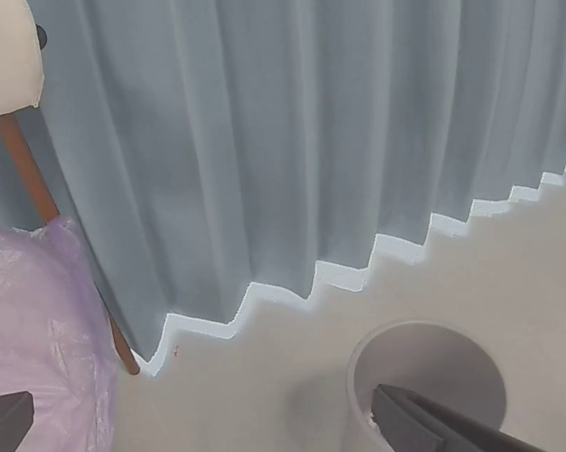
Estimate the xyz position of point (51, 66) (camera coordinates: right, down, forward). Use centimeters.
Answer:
(-30.2, -21.9, 40.0)

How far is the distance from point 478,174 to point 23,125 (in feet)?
3.537

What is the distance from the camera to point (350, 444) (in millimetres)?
519

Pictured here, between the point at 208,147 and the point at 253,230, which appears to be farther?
the point at 253,230

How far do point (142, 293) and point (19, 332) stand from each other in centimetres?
46.0

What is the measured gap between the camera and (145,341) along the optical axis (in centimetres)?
71.5

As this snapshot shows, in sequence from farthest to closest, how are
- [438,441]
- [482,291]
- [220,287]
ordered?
[482,291] > [220,287] > [438,441]

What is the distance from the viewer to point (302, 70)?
578mm

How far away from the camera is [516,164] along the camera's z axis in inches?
43.60

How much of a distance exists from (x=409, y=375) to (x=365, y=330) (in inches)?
9.27

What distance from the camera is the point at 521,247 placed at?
3.383 ft

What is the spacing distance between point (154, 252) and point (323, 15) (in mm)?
574

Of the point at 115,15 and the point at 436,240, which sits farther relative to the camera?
the point at 436,240

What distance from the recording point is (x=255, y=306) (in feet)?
2.939

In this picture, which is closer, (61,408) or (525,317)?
(61,408)

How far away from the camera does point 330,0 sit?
1.994 ft

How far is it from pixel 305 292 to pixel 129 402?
466 millimetres

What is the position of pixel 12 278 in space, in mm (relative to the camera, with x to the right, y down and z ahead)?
(-237, 49, 265)

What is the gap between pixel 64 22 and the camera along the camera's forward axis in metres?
0.417

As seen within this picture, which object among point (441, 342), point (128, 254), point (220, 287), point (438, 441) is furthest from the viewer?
point (220, 287)

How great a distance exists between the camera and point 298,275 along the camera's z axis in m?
0.849

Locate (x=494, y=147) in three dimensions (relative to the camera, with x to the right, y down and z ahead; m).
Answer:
(0.644, -0.228, 1.048)

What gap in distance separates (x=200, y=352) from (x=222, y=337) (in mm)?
64
